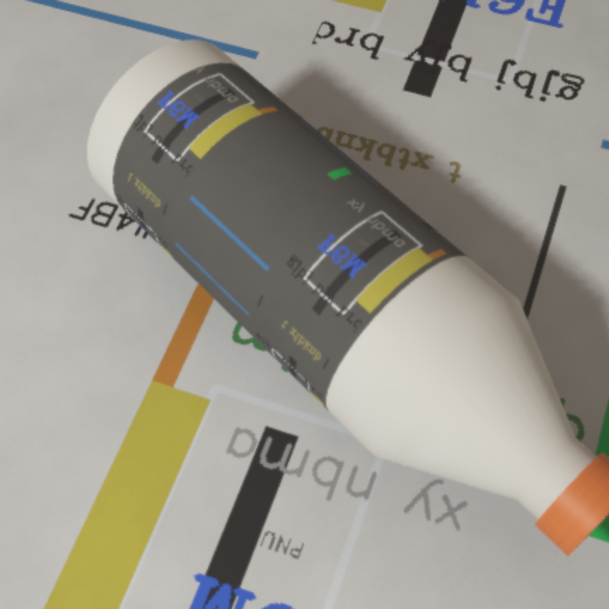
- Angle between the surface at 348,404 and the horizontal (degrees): 72
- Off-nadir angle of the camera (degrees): 28
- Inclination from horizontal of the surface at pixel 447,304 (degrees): 9
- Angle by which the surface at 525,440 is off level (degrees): 30
